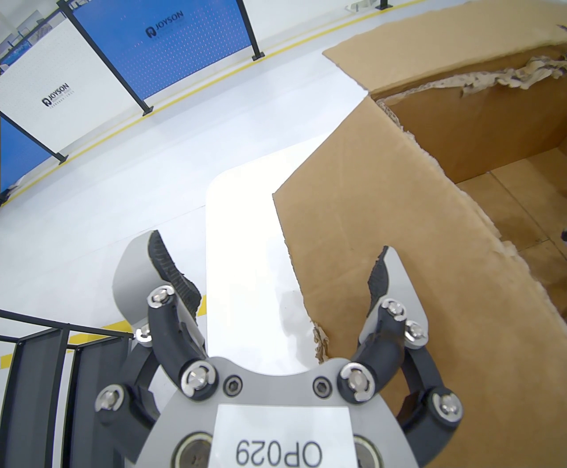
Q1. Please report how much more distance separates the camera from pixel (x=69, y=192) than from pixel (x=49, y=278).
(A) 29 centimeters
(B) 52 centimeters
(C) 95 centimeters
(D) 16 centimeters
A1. B

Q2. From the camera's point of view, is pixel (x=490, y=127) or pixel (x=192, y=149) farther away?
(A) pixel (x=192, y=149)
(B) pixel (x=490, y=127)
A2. A

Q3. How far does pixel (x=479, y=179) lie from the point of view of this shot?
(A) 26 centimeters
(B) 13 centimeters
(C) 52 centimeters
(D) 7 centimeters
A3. A

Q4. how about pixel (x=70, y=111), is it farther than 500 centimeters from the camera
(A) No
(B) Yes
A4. A

